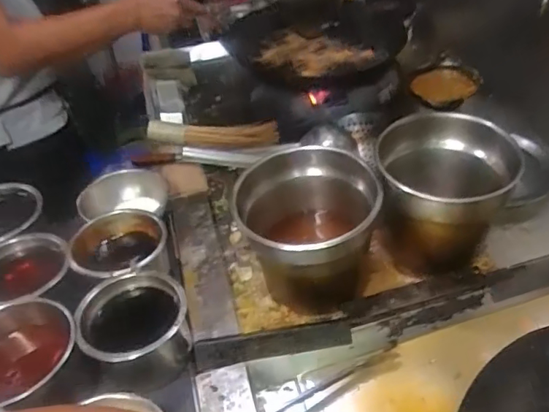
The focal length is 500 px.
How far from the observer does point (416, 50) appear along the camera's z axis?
1.500 metres

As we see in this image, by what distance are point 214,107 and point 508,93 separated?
86.3 cm

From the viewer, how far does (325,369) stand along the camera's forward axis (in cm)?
77.8

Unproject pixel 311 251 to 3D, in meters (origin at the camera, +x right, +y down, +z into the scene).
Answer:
(0.055, 0.066, 0.703)

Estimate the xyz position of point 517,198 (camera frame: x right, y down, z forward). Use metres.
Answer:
(0.504, -0.016, 0.983)

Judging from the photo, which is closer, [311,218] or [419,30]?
[311,218]

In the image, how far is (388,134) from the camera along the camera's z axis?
0.869 meters

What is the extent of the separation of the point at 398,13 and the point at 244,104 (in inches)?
23.88

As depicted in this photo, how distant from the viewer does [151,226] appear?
94.6 cm

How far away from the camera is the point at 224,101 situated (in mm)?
1426

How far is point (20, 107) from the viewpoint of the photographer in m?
1.156

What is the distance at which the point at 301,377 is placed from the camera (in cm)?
77.4

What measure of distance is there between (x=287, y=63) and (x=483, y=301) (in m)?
0.786

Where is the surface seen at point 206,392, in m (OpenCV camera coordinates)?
(-0.101, 0.285, 0.751)

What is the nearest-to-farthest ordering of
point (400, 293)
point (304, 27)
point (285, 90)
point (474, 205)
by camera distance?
point (474, 205)
point (400, 293)
point (285, 90)
point (304, 27)

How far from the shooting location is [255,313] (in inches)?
34.09

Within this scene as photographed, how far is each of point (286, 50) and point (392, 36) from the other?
1.597ft

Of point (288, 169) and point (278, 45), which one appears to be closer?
point (288, 169)

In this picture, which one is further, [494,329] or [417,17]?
[417,17]

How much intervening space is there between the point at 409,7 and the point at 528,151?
695mm

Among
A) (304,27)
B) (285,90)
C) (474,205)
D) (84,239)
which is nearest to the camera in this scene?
(474,205)

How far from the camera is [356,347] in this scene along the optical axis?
0.787m

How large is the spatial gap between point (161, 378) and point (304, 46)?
95.2 centimetres
